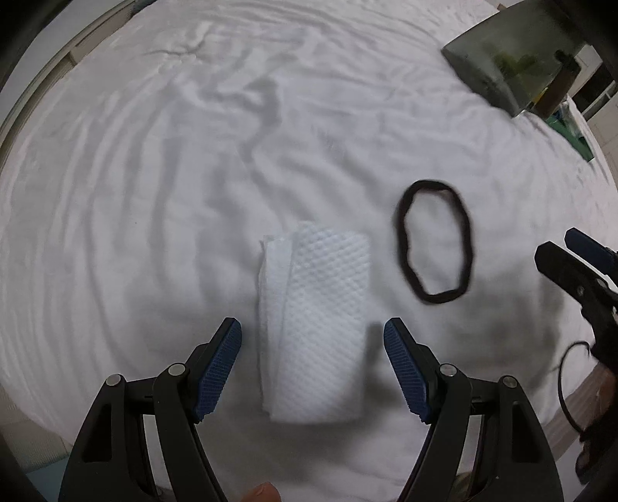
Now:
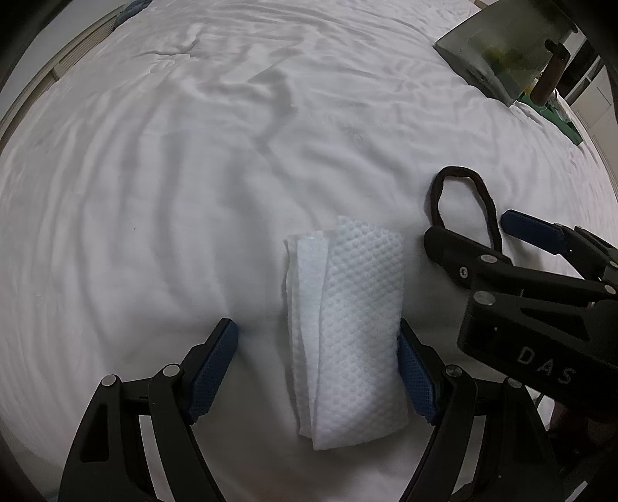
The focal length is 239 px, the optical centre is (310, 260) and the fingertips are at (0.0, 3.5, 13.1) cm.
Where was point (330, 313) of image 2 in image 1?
[292, 305]
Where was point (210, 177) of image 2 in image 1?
[200, 183]
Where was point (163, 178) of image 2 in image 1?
[161, 182]
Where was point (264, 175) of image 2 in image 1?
[245, 181]
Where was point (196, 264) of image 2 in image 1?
[184, 257]
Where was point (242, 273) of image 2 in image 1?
[222, 266]
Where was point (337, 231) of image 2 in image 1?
[299, 235]
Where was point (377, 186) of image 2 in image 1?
[346, 195]
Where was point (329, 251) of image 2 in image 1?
[293, 252]
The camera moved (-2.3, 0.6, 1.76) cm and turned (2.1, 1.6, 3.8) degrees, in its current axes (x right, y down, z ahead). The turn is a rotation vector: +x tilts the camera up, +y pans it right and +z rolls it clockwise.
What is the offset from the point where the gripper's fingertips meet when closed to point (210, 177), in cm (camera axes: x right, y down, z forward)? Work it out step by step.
Match in image 1: (200, 183)
Lens distortion: too large to triangulate
Estimated depth ~ 12.6 cm
Right of the camera ~ -5.9 cm
Down from the camera ~ -4.9 cm
From the fingertips = (right, down, depth) - fingertips = (-5.9, -4.9, 12.6) - (0.0, 3.5, 13.1) = (-5.9, -8.4, -0.5) cm
Between the fingers? no
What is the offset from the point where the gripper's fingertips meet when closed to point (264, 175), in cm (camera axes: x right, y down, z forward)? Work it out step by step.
Match in image 1: (245, 181)
Lens distortion: small
Corrected for the turn = (245, 181) rotated by (-2.1, -1.6, -3.8) degrees = (234, 195)
Parallax in x = 234 - 264 = -30 px
Pixels from centre = 234 - 310 = -76 px
Depth = (focal length * move right - pixels from centre * move ahead) / parallax = (239 * (-2.3) - (-76) * 1.76) / (-30) = (-549.7 - (-133.76)) / (-30) = -415.94 / (-30) = 13.9 cm
Right of the camera ~ -2.9 cm
Down from the camera ~ -5.2 cm
From the fingertips = (right, down, depth) - fingertips = (-2.9, -5.2, 13.9) - (0.0, 3.5, 13.1) = (-2.9, -8.7, 0.8) cm
Between the fingers? no
